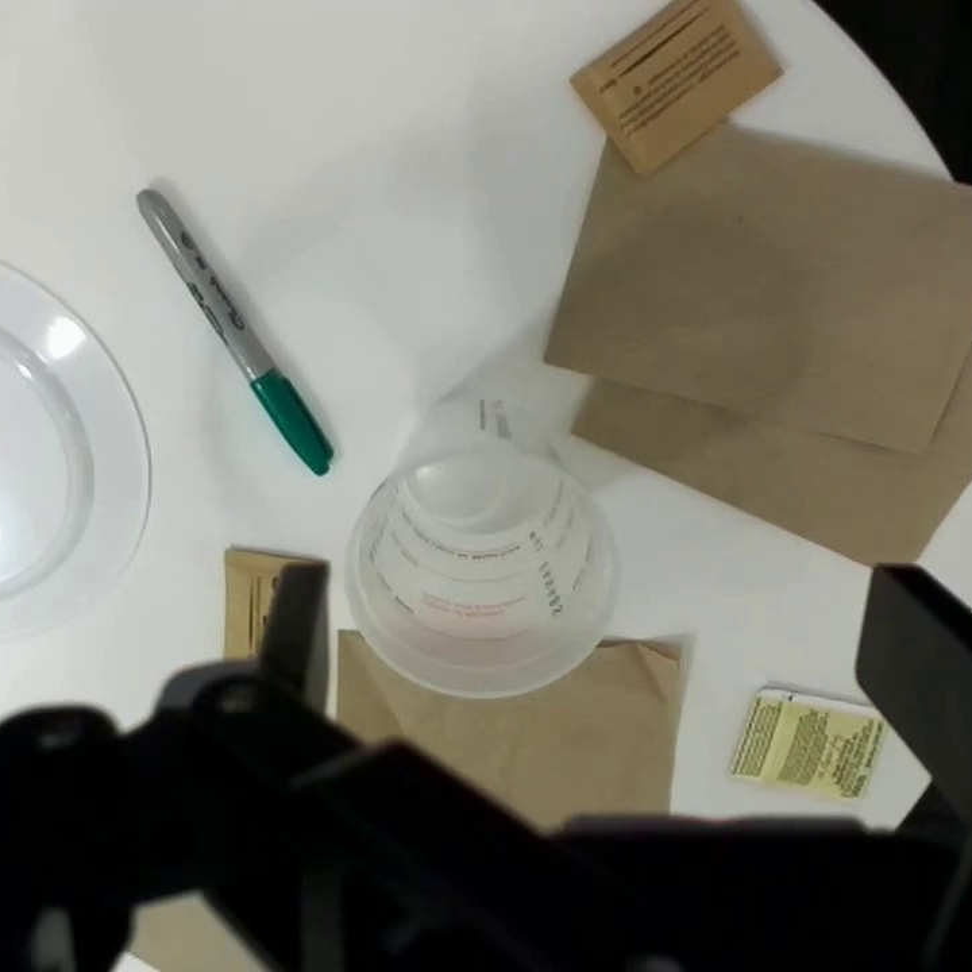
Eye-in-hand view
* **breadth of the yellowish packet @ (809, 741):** 2.6 inches
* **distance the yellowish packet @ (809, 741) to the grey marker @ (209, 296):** 13.5 inches
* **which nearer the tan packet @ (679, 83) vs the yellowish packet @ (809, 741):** The tan packet
